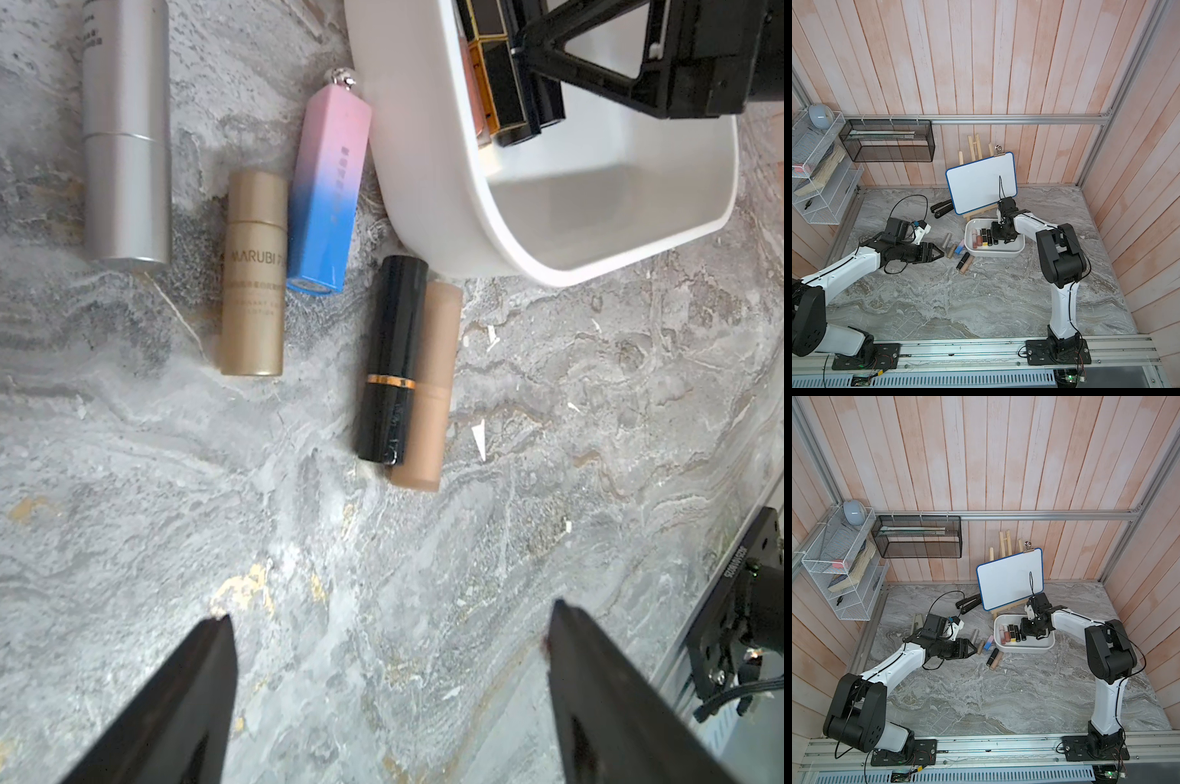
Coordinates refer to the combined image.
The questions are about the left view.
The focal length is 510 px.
Image up/down needed from the tool axis for the gold tube at (253, 270) ... Up.
the silver tube at (126, 118) alignment move from the tool axis ... Left: 7.1 centimeters, up: 7.6 centimeters.
the gold tube at (253, 270) offset from gripper (L/R) ... Left: 4.4 centimeters.
the gold tube at (253, 270) along-axis offset from the gripper tips ... 9.4 centimeters.
end effector to the silver tube at (126, 118) axial ... 8.6 centimeters.
